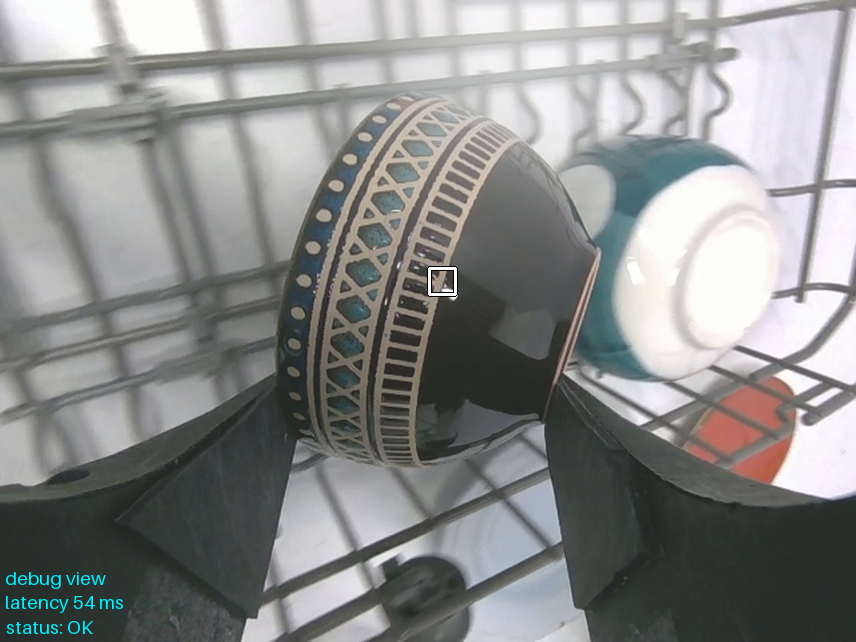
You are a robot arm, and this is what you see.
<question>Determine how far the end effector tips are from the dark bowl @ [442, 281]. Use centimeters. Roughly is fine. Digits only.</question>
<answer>5</answer>
